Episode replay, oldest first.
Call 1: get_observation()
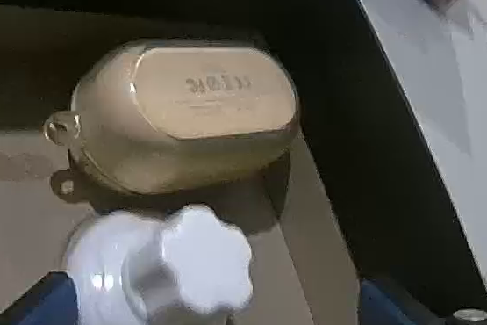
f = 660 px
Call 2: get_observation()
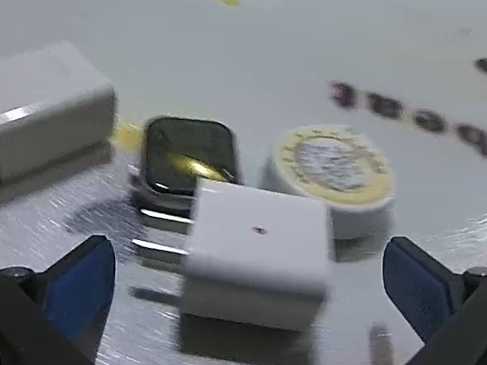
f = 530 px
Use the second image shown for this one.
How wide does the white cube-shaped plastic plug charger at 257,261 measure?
4.1 centimetres
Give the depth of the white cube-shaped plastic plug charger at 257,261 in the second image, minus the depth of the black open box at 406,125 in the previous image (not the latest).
-5.1 centimetres
